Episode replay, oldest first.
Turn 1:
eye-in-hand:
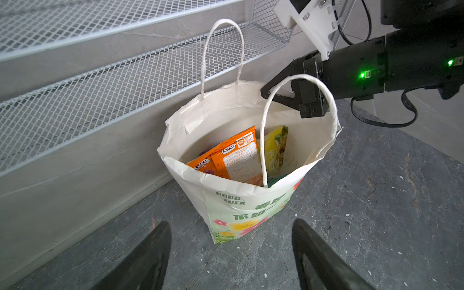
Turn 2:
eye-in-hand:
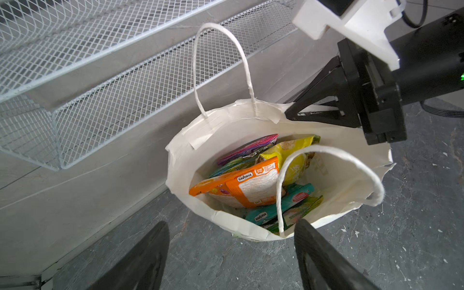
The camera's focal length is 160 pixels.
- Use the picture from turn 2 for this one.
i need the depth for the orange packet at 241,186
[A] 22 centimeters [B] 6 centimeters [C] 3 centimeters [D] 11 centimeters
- [A]
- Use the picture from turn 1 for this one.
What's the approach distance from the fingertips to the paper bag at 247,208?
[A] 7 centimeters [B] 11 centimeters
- [A]
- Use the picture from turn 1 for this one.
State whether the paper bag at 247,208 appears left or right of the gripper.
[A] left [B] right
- [B]
